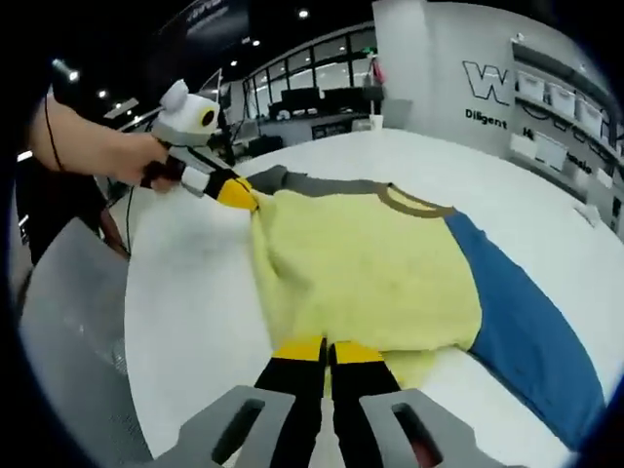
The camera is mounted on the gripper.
Distance of point x=267, y=341 from the lens, in centimeters? Format: JSON
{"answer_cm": 15.4}
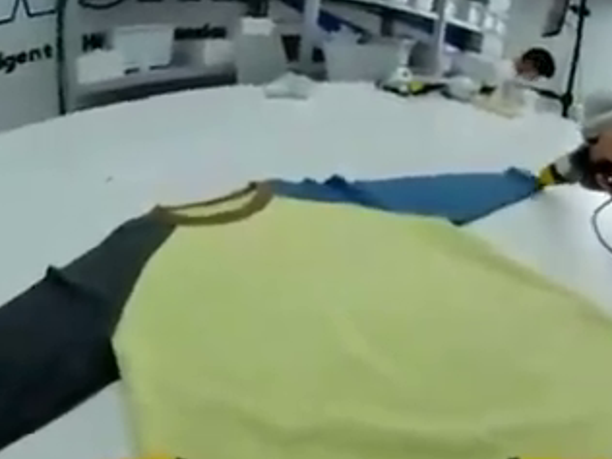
Distance of the shirt seen at x=365, y=376 from the lens, in centimeters? Format: JSON
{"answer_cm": 23.2}
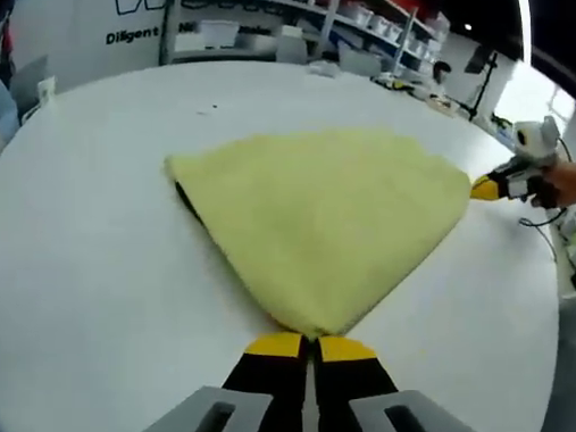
Distance of the yellow garment seen at x=319, y=221 from the lens, in centimeters? Format: JSON
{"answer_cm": 17.9}
